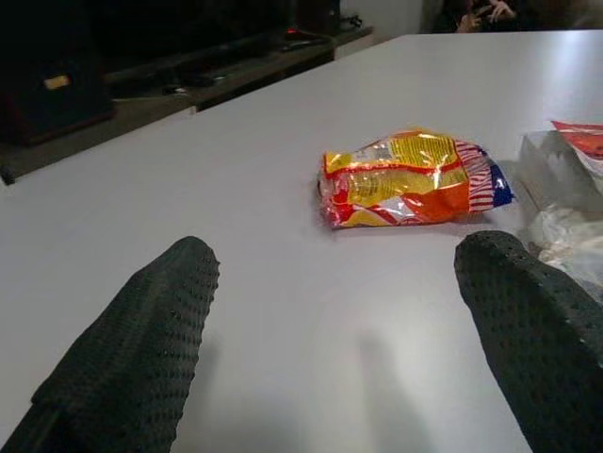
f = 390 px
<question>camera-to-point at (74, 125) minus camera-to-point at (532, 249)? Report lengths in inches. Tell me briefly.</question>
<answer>Something like 26.5 inches.</answer>
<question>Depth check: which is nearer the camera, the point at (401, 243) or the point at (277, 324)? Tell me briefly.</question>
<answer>The point at (277, 324).</answer>
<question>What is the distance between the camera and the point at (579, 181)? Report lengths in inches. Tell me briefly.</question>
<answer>Somewhere near 8.3 inches.</answer>
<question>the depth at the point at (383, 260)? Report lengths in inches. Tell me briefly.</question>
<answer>Looks like 9.2 inches.</answer>
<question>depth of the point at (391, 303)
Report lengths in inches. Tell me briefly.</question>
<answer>I'd say 8.0 inches.</answer>
